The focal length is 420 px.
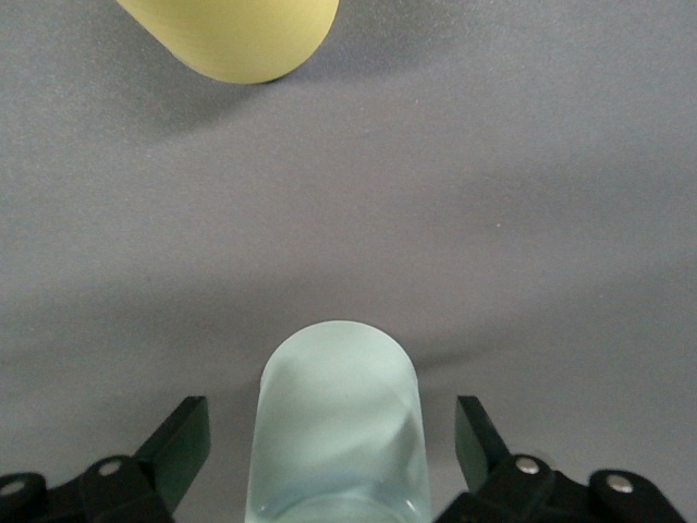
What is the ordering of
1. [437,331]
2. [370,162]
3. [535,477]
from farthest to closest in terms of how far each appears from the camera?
[437,331], [370,162], [535,477]

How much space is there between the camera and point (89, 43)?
0.523 ft

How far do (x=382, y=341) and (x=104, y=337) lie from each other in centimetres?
12.7

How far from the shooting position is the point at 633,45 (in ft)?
0.555

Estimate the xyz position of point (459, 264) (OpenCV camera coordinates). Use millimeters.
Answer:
(49, 0, 190)

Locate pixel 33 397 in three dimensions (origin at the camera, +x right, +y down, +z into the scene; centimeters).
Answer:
(-15.0, 6.3, 19.7)

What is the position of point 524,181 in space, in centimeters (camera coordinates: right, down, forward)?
(7.5, -3.5, 18.2)

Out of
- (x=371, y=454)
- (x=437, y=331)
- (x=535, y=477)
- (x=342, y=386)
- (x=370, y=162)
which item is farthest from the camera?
(x=437, y=331)

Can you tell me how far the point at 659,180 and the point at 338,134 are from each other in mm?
143

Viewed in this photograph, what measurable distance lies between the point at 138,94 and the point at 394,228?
0.382 ft

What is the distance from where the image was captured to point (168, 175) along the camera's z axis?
0.174m

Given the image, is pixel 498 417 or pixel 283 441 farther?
pixel 498 417

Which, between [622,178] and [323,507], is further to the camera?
[622,178]

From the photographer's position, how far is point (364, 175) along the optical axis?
17.8cm

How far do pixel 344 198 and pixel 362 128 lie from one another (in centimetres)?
3.0

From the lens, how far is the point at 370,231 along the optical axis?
0.184 m

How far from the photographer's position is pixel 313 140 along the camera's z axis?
17.3 cm

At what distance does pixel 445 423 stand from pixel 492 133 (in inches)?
5.54

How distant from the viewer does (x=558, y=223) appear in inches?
7.38

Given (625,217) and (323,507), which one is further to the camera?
(625,217)

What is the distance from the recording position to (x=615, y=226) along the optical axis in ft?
0.620

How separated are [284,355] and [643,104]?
7.40 inches

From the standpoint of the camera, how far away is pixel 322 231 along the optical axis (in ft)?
0.601
